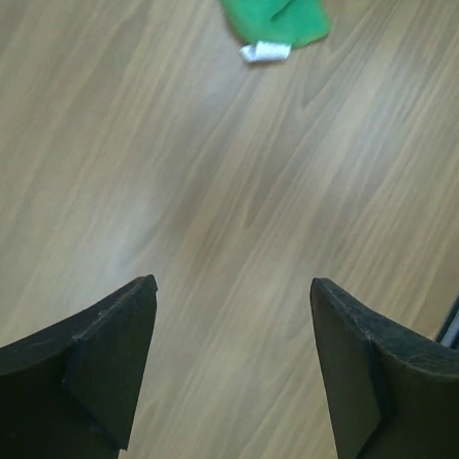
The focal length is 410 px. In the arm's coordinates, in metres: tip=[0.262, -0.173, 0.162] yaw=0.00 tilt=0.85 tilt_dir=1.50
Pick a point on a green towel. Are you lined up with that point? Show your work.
Green towel: at (288, 15)
Spot straight below the gripper: (223, 254)
Gap right in the picture ≈ 0.046 m
Gap up in the picture ≈ 0.168 m
Picture right, in the arm's axes = (cos(yaw), sin(yaw)) = (cos(0.00), sin(0.00)) = (1.000, 0.000)
Picture up, in the arm's axes = (-sin(yaw), cos(yaw)) = (0.000, 1.000)
Move = gap right × picture right + gap up × picture up = 0.046 × (1.000, 0.000) + 0.168 × (0.000, 1.000) = (0.046, 0.168) m
New position = tip + move = (0.262, -0.173) + (0.046, 0.168) = (0.308, -0.005) m
Length of the move = √(0.046² + 0.168²) = 0.174 m
Lined up (within 0.02 m)? 0.174 ≥ 0.02, so no
